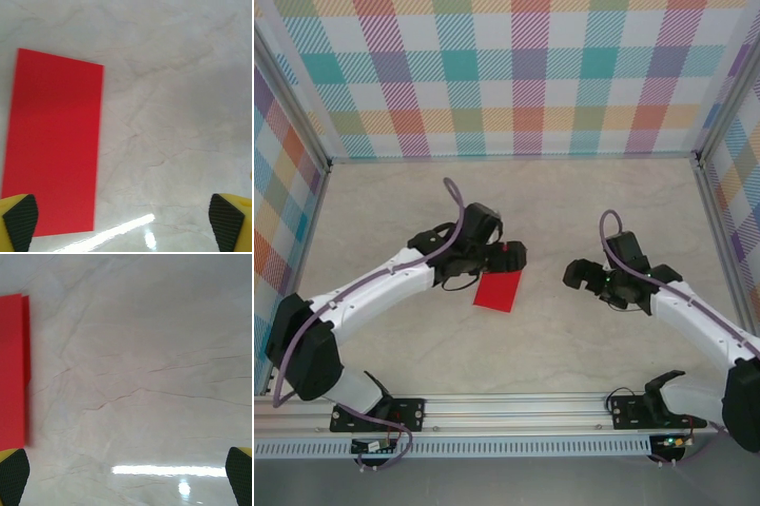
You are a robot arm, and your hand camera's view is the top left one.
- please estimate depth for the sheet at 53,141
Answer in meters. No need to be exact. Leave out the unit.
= 0.23
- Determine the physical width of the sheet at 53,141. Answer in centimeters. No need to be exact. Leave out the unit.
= 10
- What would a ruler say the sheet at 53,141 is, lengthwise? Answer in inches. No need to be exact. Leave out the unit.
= 8
